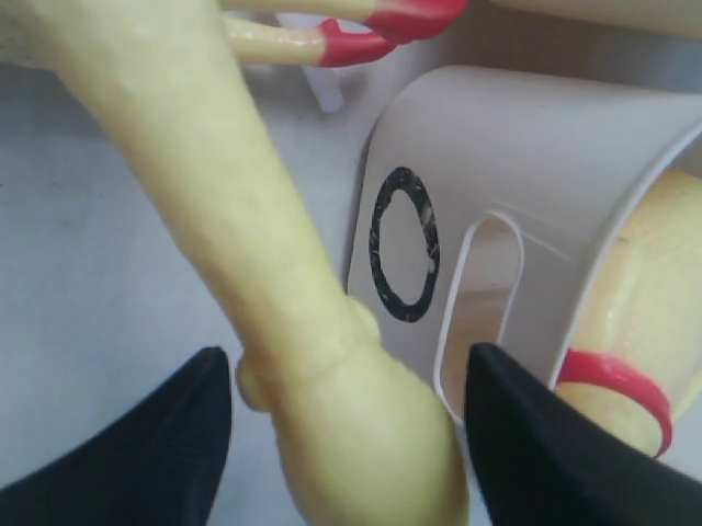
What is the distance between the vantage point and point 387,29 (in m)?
0.17

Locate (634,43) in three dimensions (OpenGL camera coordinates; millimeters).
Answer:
(165, 116, -317)

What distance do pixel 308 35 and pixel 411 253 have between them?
9.3 cm

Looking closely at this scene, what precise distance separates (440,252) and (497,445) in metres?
0.11

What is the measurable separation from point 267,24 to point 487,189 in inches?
4.47

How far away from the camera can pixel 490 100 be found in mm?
197

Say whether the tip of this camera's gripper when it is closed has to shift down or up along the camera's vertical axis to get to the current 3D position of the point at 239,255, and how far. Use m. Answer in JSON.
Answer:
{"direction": "up", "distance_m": 0.030}

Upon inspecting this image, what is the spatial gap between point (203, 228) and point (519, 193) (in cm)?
10.6

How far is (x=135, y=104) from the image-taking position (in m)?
0.09

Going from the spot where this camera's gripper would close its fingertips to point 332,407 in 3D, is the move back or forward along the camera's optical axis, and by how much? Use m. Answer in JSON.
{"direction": "back", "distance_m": 0.023}

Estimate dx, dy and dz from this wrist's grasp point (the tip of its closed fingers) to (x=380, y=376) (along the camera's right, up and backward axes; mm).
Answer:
(6, 7, 18)

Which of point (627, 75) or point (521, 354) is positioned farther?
point (627, 75)

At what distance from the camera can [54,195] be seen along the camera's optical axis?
209mm

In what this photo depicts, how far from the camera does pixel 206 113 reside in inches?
3.49

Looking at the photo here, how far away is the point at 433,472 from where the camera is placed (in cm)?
10.0

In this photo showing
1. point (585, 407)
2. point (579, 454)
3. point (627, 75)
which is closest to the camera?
point (579, 454)

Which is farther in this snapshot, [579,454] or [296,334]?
[296,334]

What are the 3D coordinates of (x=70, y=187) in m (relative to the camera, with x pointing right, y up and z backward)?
(-0.108, 0.021, -0.210)

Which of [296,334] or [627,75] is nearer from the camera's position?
[296,334]

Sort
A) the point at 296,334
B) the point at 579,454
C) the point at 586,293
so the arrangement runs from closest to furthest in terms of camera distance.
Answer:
the point at 579,454 → the point at 296,334 → the point at 586,293

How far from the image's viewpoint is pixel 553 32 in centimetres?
28.7

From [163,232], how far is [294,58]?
9.3cm

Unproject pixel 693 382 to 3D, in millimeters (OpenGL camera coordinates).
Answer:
(128, -52, -202)

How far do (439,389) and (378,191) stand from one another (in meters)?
0.09

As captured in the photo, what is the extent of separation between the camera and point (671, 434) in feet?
0.59

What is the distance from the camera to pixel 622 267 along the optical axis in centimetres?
19.6

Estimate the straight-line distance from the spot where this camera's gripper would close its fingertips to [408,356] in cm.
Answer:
10.9
